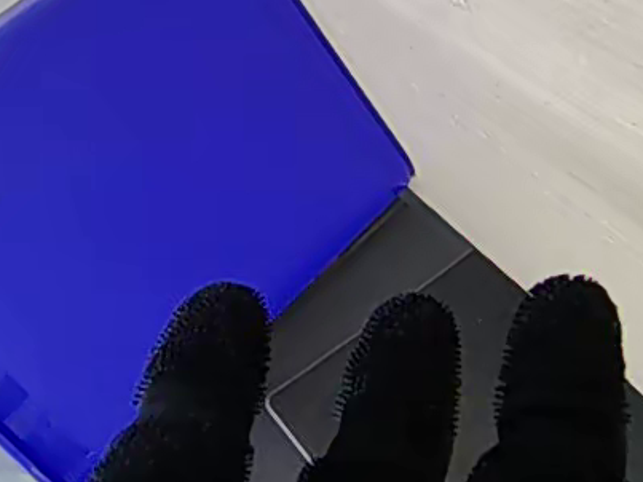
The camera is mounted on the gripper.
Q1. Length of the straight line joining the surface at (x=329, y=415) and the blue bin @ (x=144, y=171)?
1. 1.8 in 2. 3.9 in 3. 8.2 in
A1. 3

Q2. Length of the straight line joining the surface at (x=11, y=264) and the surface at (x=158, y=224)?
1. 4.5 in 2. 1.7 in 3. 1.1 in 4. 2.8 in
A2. 4

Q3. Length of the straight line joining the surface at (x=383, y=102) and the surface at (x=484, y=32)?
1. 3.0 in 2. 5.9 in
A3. 2

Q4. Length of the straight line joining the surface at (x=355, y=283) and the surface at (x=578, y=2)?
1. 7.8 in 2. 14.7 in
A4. 2

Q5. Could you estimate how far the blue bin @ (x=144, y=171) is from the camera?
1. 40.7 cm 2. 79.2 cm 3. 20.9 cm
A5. 1

